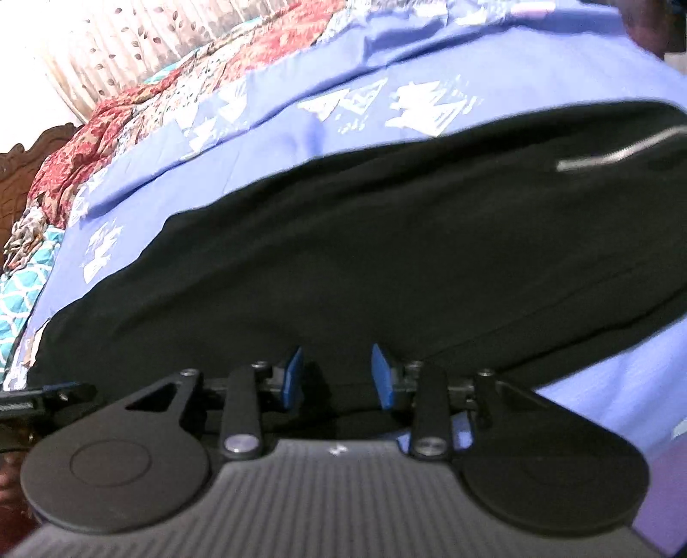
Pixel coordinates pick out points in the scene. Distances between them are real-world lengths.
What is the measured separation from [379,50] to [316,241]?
0.436 meters

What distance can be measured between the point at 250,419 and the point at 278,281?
0.357 ft

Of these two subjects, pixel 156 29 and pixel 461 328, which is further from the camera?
pixel 156 29

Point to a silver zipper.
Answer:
(620,153)

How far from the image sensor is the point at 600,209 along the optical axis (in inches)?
4.69

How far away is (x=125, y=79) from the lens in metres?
1.114

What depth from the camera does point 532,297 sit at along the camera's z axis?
119 mm

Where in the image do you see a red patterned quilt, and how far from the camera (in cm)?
(107, 129), 81.6 cm

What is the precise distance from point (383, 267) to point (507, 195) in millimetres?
74

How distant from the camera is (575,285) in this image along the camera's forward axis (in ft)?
0.369

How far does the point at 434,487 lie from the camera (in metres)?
0.044

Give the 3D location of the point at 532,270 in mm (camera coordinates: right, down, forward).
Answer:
(88, -3, 124)

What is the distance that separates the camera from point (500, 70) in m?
0.249

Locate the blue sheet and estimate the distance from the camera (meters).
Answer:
(301,112), 0.348 meters

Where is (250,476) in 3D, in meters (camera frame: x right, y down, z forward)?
(-0.015, 0.035, 0.047)

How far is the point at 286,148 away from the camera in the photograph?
311 millimetres

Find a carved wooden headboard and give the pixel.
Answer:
(17, 172)

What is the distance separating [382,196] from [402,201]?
0.013m

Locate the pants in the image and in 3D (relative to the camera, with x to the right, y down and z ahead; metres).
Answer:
(387, 258), at (0.025, -0.009, 0.153)

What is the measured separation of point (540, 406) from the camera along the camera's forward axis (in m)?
0.065

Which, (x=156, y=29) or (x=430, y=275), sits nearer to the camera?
(x=430, y=275)

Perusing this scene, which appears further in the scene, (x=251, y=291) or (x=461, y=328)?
(x=251, y=291)
